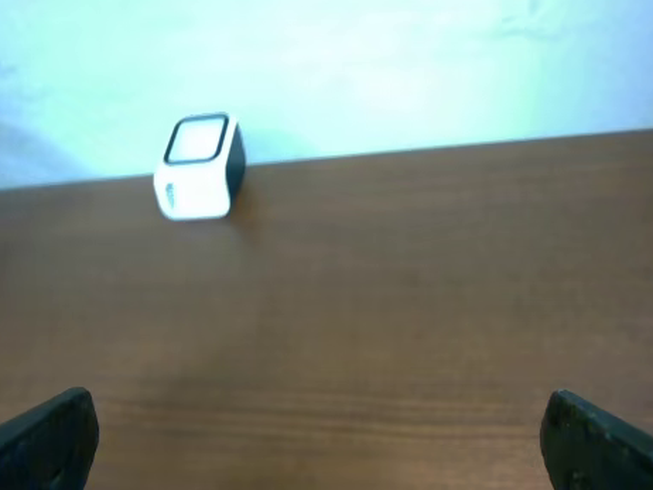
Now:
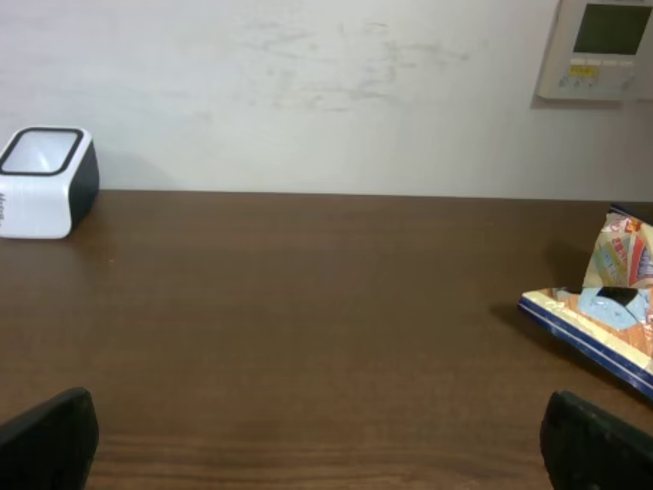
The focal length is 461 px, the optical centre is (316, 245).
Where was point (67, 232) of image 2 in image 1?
[226, 211]
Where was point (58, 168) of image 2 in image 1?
[213, 153]
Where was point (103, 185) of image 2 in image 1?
[250, 162]
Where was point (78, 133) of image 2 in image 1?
[225, 117]
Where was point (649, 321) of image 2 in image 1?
out of view
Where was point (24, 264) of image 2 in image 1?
[199, 242]
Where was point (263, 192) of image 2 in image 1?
[398, 151]
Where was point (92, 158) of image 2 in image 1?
[238, 139]
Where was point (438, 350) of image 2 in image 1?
[609, 309]
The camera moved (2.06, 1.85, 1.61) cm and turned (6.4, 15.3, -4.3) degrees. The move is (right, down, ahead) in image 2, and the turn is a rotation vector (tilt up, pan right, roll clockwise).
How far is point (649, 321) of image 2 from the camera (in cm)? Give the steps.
In image 1: out of view, so can't triangulate
Depth ≈ 33.0 cm
